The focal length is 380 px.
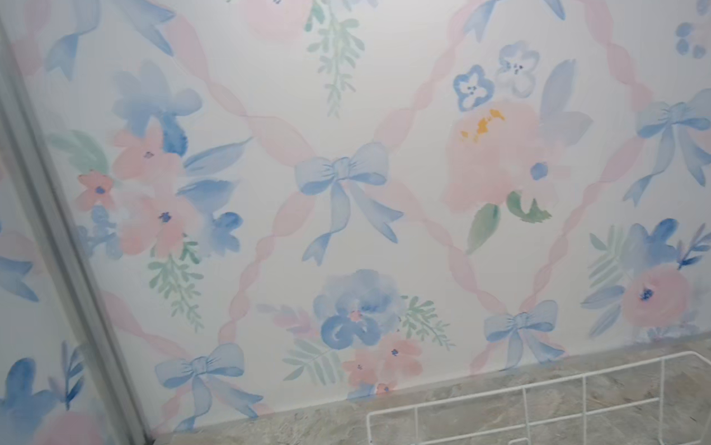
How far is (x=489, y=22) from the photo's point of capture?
0.56 meters

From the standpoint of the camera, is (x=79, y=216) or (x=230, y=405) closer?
(x=79, y=216)

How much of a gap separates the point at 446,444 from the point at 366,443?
12.0cm

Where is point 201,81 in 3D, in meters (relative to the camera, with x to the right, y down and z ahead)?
(-0.209, -0.176, 0.551)

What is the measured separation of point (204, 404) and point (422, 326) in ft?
1.31

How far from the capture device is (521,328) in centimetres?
66.5

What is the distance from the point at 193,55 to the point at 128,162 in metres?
0.17

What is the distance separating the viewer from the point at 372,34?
1.818 feet

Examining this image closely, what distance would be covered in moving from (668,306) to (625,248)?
163 mm

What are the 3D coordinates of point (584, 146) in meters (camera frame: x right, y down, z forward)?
(0.379, -0.114, 0.606)

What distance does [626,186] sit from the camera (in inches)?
24.55

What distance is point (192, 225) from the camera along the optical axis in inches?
23.17

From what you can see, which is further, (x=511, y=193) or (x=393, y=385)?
(x=393, y=385)

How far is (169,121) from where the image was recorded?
21.96 inches

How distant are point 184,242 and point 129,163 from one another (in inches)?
4.87

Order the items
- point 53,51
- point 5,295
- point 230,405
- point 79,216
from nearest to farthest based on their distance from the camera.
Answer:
1. point 5,295
2. point 53,51
3. point 79,216
4. point 230,405

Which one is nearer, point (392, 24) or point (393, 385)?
point (392, 24)

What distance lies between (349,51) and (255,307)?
39.4cm

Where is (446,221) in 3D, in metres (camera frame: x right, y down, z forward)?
(0.153, 0.002, 0.616)

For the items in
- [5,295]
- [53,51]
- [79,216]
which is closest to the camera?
[5,295]

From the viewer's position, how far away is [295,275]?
61.6 cm

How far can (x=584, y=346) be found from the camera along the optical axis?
68.4 cm

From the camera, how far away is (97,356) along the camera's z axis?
1.929 feet
